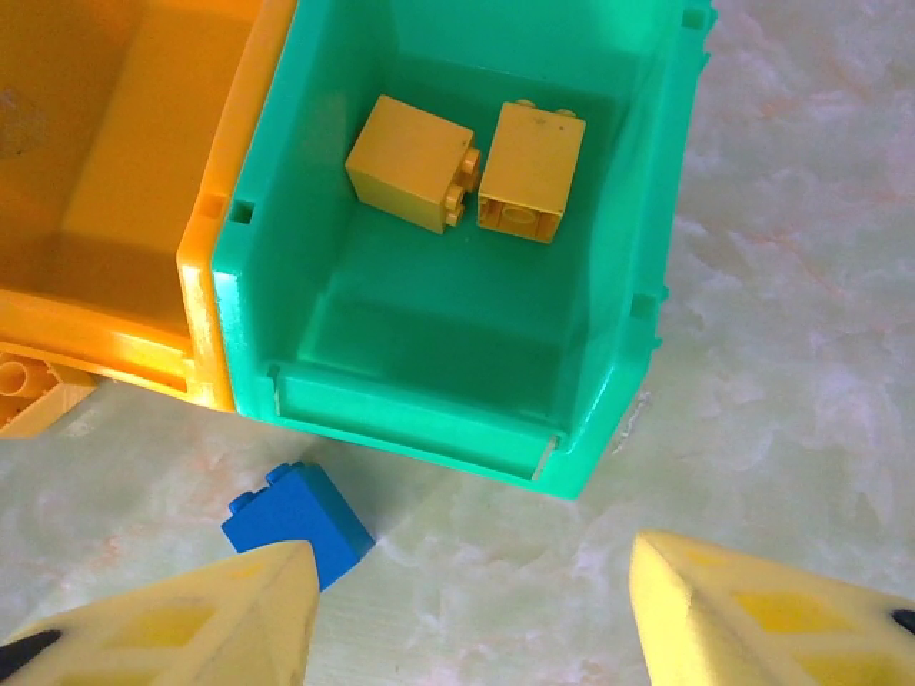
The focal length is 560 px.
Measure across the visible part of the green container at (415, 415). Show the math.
True size ≈ 12.0 cm
Edge pixels: (238, 179), (666, 254)
Size in the image = sqrt((666 - 238)^2 + (254 - 179)^2) = 435 px
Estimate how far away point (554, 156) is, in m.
0.20
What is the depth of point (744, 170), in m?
0.24
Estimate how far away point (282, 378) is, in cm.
17.9
